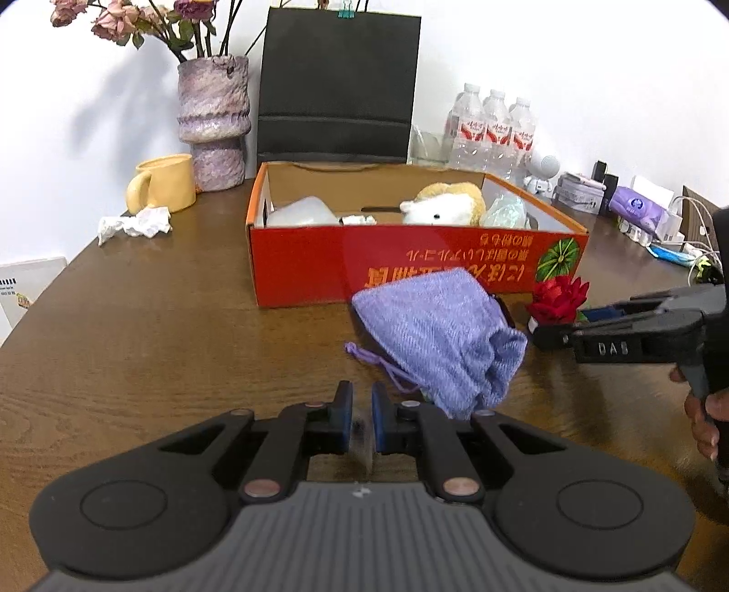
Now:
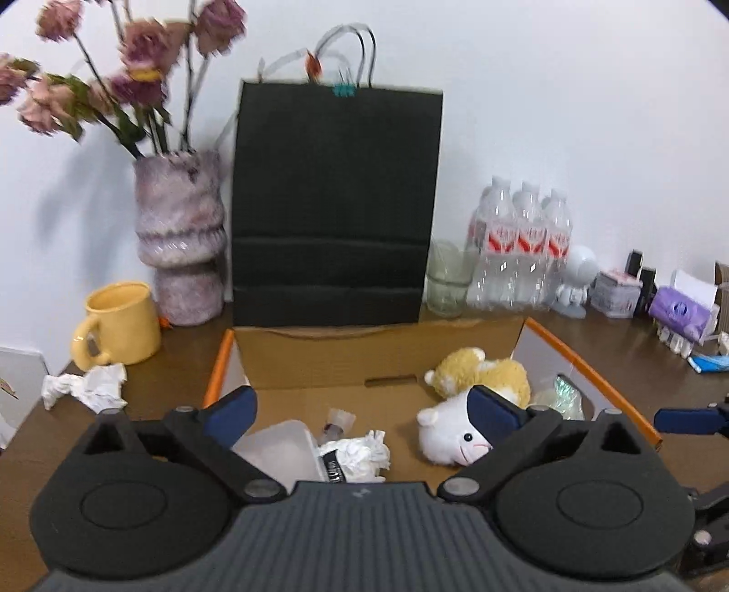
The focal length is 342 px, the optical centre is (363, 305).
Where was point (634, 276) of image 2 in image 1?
[599, 181]
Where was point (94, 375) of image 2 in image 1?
[144, 214]
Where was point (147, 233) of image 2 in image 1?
[190, 116]
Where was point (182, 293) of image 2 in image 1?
[214, 163]
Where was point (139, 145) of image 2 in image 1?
[185, 52]
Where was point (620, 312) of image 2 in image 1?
[585, 207]
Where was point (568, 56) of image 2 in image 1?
out of view
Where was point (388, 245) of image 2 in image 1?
[379, 123]
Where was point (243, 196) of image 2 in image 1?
[270, 86]
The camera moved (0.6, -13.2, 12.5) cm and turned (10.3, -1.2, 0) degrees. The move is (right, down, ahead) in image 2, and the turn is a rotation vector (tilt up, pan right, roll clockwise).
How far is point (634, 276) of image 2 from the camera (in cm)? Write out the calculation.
In image 1: (599, 181)
Lens distortion: too large to triangulate
Depth ≈ 62.0 cm
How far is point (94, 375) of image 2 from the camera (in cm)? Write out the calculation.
In image 1: (144, 214)
Lens distortion: too large to triangulate
Depth ≈ 28.2 cm
